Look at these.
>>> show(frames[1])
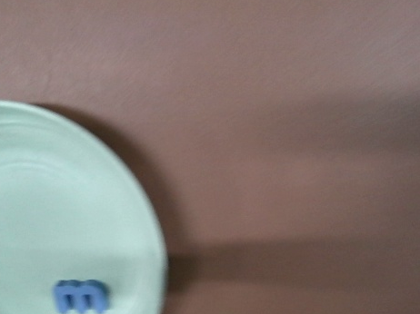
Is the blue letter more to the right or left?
left
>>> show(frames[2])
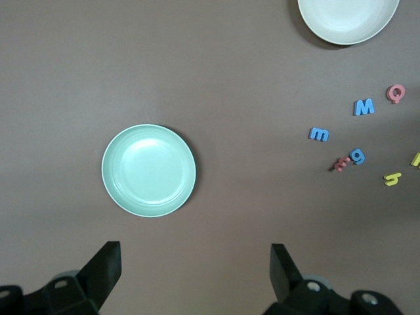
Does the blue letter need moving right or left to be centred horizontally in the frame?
left
